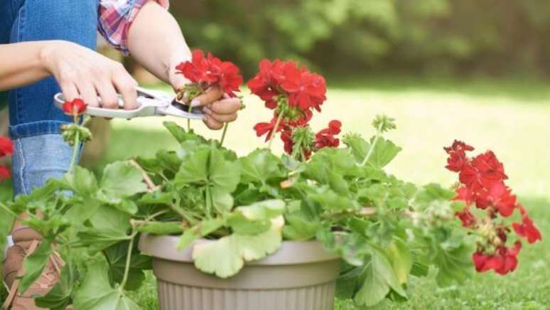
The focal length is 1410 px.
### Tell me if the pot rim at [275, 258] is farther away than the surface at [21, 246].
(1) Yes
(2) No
2

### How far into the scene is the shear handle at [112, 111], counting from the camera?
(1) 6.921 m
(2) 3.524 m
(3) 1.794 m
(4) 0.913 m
3

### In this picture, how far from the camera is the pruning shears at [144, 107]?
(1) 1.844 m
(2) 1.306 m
1

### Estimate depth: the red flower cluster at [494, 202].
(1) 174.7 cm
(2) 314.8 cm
1

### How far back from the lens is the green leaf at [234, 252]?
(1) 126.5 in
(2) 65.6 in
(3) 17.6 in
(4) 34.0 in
2

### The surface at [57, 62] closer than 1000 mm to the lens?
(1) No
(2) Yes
1

